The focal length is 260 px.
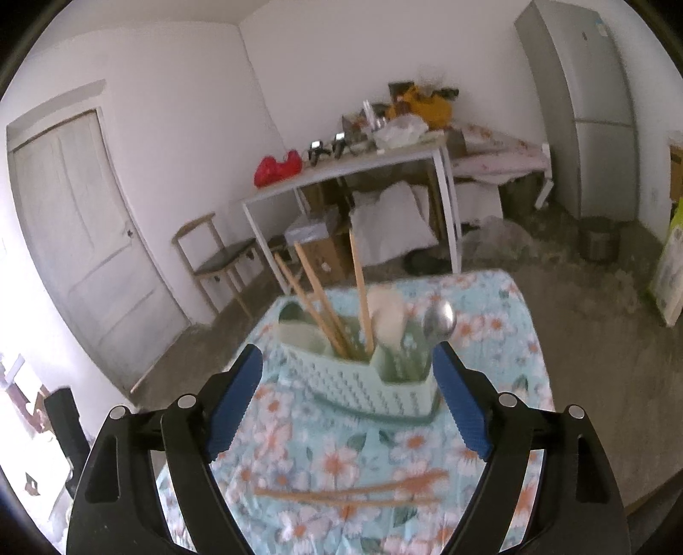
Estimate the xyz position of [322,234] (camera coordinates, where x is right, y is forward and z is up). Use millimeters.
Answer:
(-155, 1507, 269)

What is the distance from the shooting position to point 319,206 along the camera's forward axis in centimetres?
198.2

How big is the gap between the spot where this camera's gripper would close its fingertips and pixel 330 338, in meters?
0.16

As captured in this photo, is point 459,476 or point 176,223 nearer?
point 459,476

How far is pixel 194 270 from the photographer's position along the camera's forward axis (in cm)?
162.0

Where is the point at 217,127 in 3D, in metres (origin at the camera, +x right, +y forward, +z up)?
(-1.122, 1.758, 1.315)

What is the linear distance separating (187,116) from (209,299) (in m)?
1.48

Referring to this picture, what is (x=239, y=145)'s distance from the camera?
1974 mm

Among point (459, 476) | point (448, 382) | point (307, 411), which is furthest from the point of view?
point (307, 411)

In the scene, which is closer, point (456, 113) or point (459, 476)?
point (459, 476)

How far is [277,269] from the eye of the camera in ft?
5.37

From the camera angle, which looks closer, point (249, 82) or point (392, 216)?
point (392, 216)

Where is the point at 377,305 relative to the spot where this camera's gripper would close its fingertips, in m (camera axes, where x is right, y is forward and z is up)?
(0.029, 0.141, 0.011)

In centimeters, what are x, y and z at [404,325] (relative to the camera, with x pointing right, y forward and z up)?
(5.7, 26.3, -4.6)

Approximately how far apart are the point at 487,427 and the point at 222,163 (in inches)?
91.53

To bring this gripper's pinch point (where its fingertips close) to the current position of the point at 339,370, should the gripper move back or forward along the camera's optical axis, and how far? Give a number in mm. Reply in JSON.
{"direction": "forward", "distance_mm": 131}

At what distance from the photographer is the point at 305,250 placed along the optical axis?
158.6 centimetres

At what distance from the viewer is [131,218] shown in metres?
1.33

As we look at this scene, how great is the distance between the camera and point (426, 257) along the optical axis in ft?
5.15

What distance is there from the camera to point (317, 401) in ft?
1.18

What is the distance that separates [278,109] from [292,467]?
2.81 metres

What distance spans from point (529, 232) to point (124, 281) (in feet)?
9.05

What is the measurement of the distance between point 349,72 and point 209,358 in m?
2.43

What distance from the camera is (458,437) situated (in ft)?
0.82

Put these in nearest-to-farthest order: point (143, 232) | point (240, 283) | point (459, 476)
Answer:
1. point (459, 476)
2. point (143, 232)
3. point (240, 283)

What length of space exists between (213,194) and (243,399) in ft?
6.91

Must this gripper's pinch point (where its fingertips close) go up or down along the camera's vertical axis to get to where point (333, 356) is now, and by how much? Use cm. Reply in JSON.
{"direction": "down", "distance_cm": 4.9}
